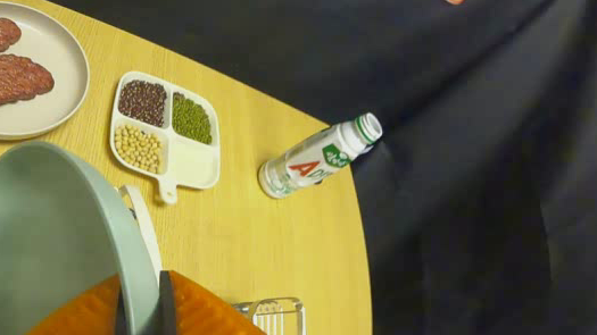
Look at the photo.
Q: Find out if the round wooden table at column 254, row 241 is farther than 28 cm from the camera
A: Yes
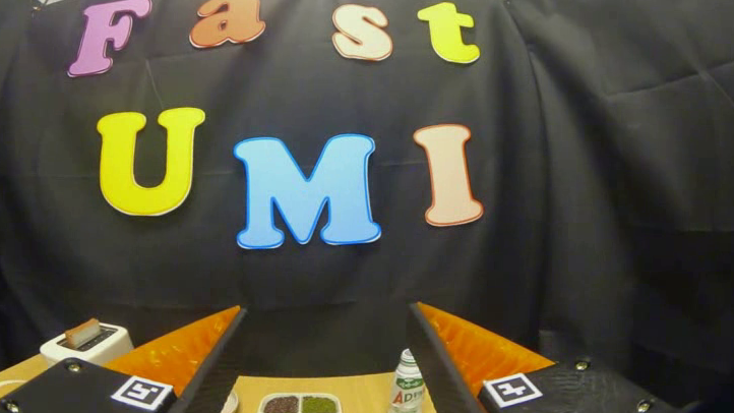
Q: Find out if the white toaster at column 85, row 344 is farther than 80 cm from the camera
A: No
